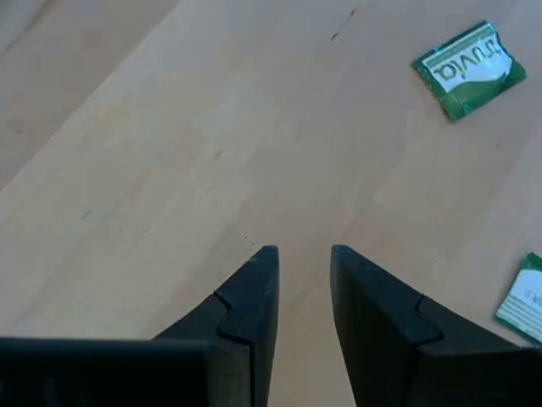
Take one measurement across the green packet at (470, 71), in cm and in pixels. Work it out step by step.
True size ~ 3.8 cm
Edge pixels: (451, 40), (488, 100)
Size in pixels = sqrt((488 - 451)**2 + (100 - 40)**2) = 70 px
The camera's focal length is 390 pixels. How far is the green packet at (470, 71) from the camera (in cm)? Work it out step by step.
Depth = focal length * true size / size in pixels = 390 * 3.8 / 70 = 21.2 cm
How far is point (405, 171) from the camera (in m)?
0.195
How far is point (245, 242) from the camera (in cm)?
18.4
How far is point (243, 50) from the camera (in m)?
0.199
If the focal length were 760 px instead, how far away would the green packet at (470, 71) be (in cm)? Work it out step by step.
Depth = focal length * true size / size in pixels = 760 * 3.8 / 70 = 41.3 cm
